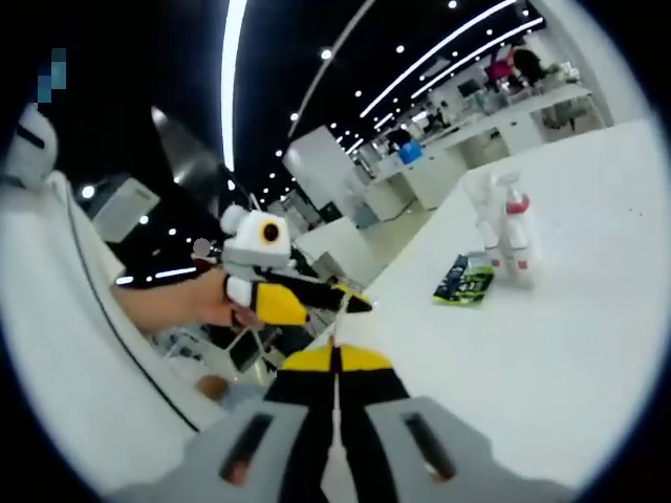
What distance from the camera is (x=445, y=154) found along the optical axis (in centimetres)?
218.5

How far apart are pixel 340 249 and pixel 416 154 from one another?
1.78m

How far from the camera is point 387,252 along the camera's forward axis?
106.58 inches

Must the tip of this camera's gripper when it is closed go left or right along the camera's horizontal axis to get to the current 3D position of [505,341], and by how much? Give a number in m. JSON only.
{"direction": "right", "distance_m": 0.213}

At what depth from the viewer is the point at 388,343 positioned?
0.38 meters

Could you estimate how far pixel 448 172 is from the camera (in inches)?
90.82

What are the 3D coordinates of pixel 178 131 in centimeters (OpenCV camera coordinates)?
(-44.0, -32.7, 43.0)

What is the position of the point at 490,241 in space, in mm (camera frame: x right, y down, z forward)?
(232, -10, 272)

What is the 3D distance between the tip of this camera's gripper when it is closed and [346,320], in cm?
44.2

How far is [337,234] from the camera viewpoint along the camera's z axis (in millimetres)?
2134

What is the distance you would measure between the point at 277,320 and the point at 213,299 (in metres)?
0.12

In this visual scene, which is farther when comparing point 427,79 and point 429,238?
point 427,79

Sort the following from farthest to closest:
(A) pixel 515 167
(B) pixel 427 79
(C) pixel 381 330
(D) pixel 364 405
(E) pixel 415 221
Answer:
(B) pixel 427 79 → (E) pixel 415 221 → (A) pixel 515 167 → (C) pixel 381 330 → (D) pixel 364 405

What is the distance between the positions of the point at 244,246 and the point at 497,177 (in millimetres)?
348

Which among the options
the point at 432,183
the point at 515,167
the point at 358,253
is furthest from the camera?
the point at 432,183

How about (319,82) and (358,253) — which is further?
(319,82)

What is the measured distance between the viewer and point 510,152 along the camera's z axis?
4.760 ft

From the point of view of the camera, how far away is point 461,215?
598 millimetres

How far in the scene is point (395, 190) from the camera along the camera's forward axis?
3696 millimetres

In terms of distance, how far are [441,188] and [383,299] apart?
2.52m

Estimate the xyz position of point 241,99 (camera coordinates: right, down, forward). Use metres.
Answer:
(-1.307, -2.066, 2.309)

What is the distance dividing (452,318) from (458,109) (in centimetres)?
558.0

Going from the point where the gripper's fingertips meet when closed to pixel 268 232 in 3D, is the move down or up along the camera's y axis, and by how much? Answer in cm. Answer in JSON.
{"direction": "up", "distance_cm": 7.4}

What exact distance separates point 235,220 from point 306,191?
4968 mm

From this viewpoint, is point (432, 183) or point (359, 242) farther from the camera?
point (432, 183)

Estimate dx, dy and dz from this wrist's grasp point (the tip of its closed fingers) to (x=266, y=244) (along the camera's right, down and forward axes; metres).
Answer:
(-0.090, -0.060, 0.113)

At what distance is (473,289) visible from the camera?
13.04 inches
